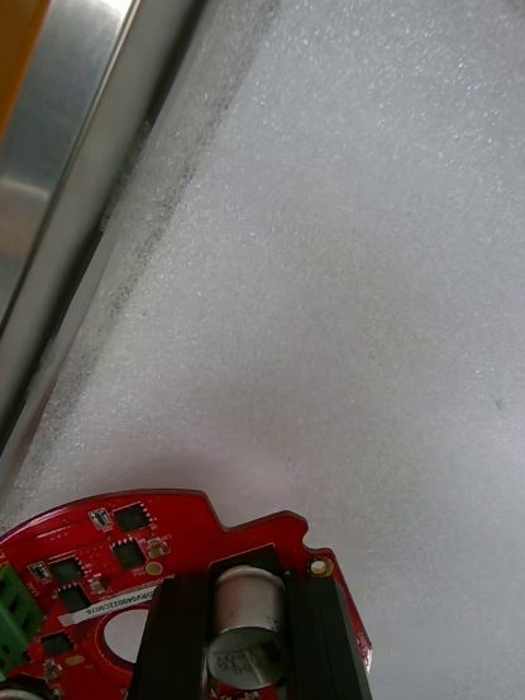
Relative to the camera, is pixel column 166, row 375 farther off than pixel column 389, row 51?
Yes.
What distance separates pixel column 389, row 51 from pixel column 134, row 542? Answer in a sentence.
That's roughly 11.2 cm.
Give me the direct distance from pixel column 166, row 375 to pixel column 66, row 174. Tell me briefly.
roughly 5.4 cm
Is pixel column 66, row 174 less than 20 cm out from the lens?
Yes.
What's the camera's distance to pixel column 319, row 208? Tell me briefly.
10.8 cm.
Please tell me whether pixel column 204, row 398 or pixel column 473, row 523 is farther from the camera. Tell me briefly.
Looks like pixel column 473, row 523.
